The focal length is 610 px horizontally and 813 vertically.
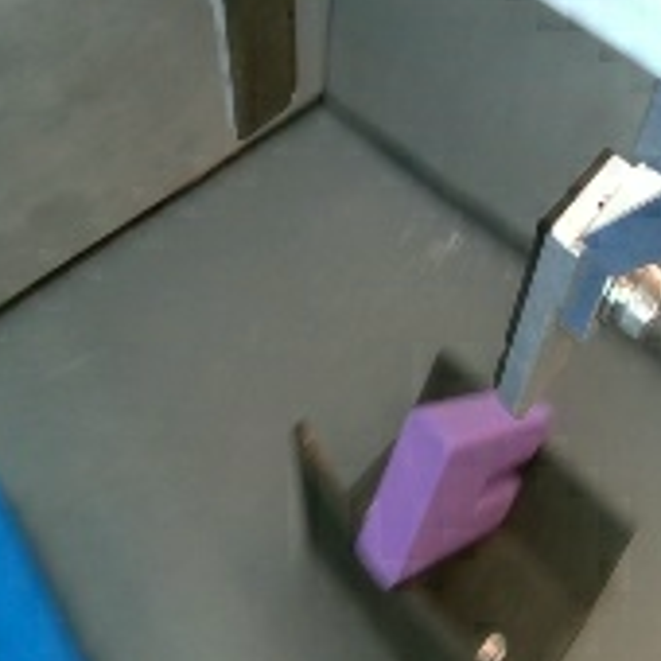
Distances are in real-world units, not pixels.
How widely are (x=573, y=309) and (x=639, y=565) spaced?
9.83 inches

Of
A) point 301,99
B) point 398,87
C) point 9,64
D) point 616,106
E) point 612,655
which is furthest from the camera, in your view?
point 301,99

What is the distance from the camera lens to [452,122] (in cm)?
47.2

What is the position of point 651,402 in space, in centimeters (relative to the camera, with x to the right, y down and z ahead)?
(19.2, 3.2, 35.9)

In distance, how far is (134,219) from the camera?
0.47m

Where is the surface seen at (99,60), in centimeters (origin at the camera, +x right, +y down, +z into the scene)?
(-17.4, -15.2, 46.1)

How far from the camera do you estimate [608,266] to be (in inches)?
3.87

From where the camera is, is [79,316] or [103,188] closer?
[79,316]

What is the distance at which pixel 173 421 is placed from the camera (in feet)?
1.22

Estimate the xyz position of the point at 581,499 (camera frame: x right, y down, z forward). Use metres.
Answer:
(0.121, 0.061, 0.290)

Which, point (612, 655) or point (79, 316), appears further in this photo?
point (79, 316)

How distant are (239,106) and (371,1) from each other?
1.355 feet

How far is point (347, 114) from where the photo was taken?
538 mm

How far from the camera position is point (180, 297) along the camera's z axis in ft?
1.42

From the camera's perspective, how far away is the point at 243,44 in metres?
0.15

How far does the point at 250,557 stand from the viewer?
0.32 m

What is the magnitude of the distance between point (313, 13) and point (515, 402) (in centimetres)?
48.4

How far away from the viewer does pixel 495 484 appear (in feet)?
0.95

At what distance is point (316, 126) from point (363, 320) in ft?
0.62

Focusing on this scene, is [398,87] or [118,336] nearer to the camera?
[118,336]

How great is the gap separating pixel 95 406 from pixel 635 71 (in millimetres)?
385

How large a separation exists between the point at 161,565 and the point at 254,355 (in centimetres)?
11.9

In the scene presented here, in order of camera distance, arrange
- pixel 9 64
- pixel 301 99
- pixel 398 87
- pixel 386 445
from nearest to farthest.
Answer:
pixel 386 445 → pixel 9 64 → pixel 398 87 → pixel 301 99
